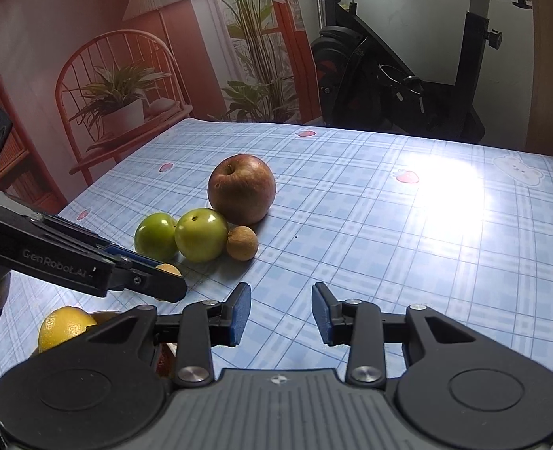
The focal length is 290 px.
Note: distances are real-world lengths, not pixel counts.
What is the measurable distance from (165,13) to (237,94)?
0.394m

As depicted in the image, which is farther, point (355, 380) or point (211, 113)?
point (211, 113)

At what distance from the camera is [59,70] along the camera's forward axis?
0.616 m

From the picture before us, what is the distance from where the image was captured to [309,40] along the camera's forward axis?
1050 millimetres

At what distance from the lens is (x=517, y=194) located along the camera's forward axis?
0.707 ft

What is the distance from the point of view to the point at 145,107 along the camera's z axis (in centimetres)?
82.8

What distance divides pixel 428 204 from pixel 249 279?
0.172 metres

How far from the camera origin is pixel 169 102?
0.864m

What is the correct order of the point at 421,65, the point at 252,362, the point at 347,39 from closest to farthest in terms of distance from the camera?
1. the point at 252,362
2. the point at 347,39
3. the point at 421,65

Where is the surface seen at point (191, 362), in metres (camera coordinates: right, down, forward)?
(-0.020, 0.032, 0.061)

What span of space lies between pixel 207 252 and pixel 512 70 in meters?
1.154

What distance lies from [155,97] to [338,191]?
0.797 metres

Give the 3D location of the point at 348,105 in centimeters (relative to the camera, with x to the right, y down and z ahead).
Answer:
(30.0, -49.4, 112.8)

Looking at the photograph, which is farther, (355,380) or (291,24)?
(291,24)

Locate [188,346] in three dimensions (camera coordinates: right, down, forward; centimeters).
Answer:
(-2.2, 3.1, 6.8)

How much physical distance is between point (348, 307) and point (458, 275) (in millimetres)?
133

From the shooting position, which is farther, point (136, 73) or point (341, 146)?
point (136, 73)

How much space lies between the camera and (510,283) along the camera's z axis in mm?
159

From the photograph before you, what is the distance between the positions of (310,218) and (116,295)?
20.3 cm

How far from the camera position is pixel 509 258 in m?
0.174

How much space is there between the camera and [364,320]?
0.084 meters

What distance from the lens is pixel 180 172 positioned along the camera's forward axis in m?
0.418

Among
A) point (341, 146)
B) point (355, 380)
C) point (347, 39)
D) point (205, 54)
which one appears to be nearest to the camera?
point (355, 380)
